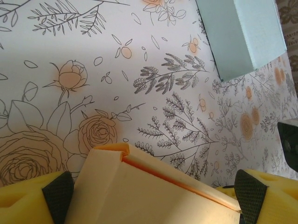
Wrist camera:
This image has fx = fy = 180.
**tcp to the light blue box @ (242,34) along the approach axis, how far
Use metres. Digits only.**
0.137

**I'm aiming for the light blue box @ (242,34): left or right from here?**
right

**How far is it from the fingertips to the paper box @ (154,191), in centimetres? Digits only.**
1.3

